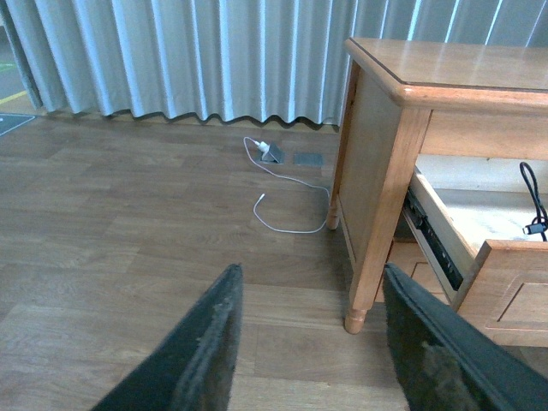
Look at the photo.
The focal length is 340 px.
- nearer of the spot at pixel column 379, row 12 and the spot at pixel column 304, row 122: the spot at pixel column 379, row 12
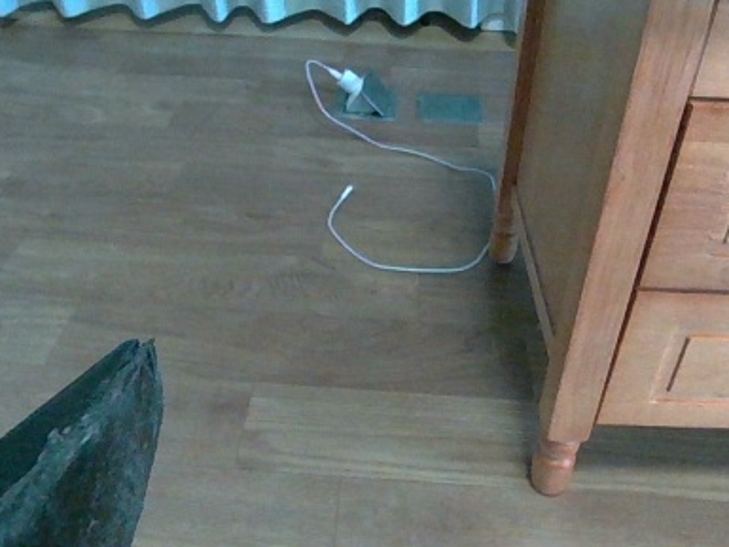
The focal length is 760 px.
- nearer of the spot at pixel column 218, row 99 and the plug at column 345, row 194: the plug at column 345, row 194
